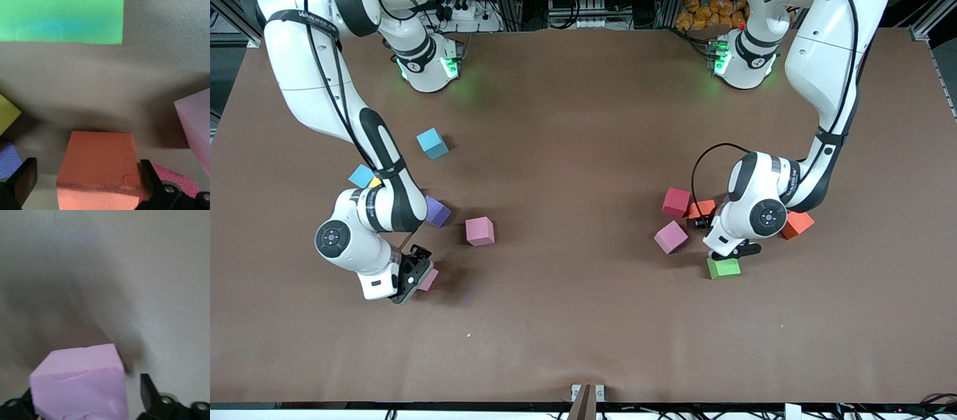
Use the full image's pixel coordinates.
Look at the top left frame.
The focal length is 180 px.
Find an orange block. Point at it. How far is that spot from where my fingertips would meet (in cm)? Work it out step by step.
Where the fingertips would meet: at (88, 168), depth ≈ 16.4 cm
Orange block: at (98, 165), depth ≈ 13.8 cm
Forward = object depth - fingertip depth = 13.8 - 16.4 = -2.6 cm
Right of the fingertips ≈ 0.9 cm
Down from the fingertips ≈ -1.2 cm
Distance = √(forward² + right² + down²) = √((-2.6)² + 0.9² + (-1.2)²) = 3.0 cm
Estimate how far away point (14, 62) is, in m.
0.152
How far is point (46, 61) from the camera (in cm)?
15.0
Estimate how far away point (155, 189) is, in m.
0.113
